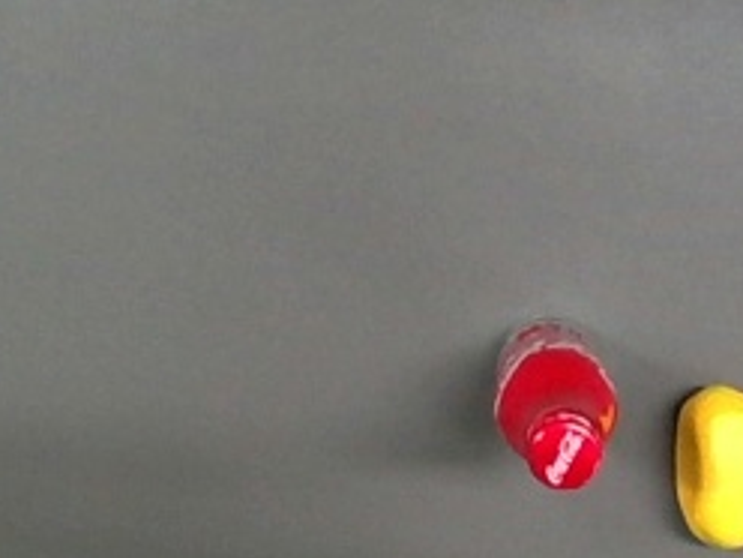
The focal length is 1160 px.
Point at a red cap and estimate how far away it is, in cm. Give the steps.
Location: (564, 451)
Opposite edges: (525, 451), (603, 451)
Size in the image = 603 − 525 = 78 px
Real size ≈ 2.9 cm
Depth = focal length × real size / size in the image = 1160 × 2.9 / 78 = 43.1 cm
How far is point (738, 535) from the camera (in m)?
0.576
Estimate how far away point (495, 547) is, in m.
0.614
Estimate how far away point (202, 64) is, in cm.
57.6
